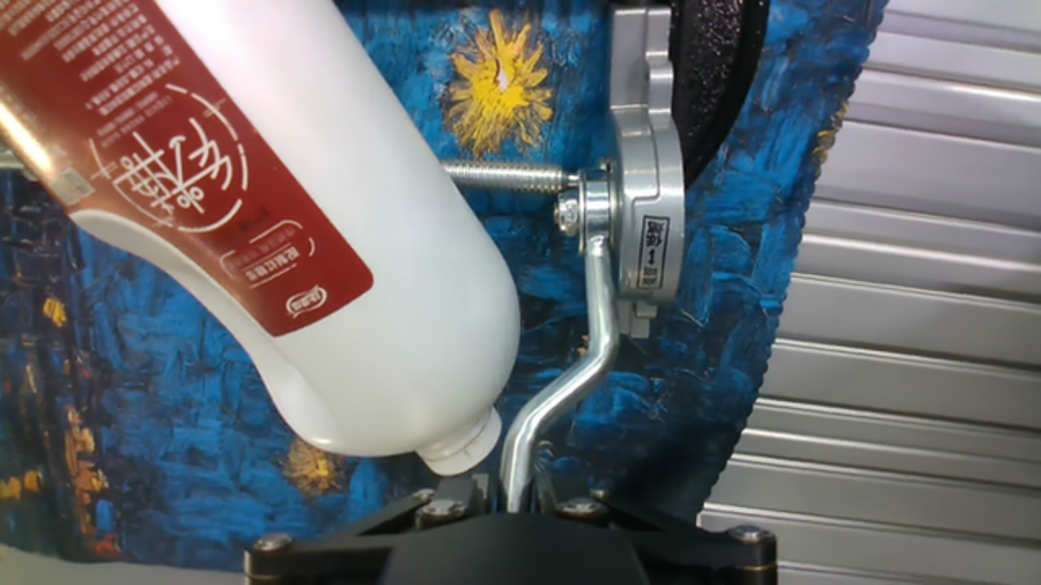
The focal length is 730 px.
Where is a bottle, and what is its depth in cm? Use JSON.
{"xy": [207, 127], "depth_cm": 21.0}
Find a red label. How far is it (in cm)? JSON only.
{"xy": [124, 124], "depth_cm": 21.0}
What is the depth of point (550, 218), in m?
0.346
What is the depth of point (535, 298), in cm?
36.6
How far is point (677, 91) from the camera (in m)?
0.299
